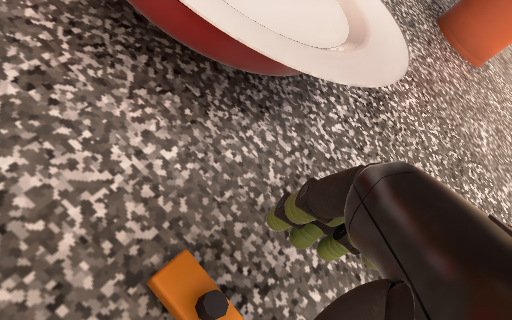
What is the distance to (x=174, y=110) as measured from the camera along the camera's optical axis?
269 mm

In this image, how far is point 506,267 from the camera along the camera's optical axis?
0.078 metres

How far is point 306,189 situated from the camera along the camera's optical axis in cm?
18.2

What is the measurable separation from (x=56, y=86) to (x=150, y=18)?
0.073 meters

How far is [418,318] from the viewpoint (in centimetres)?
8.3

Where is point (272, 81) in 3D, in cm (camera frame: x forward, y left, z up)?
(34.8, -1.4, 6.7)

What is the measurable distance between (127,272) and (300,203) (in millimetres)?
92

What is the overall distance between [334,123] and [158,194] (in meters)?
0.194

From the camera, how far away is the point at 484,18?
654 mm

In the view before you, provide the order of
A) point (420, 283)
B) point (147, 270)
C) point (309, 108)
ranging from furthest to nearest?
point (309, 108), point (147, 270), point (420, 283)

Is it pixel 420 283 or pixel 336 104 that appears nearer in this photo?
pixel 420 283

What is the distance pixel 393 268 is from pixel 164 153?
175mm

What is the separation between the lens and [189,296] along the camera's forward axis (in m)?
0.200

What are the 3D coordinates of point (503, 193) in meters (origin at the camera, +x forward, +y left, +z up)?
(0.497, -0.303, -0.041)

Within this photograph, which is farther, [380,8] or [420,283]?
[380,8]

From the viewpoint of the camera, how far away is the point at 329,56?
0.265m

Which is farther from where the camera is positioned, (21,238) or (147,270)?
(147,270)

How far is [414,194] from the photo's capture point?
4.38 inches

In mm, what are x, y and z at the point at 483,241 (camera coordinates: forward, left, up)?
(88, -49, -18)

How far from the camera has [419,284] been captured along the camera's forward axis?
8.7 centimetres

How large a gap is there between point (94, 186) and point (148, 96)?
0.251ft

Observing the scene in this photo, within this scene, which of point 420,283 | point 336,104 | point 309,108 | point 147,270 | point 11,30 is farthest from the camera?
point 336,104

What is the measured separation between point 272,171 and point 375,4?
20.1cm
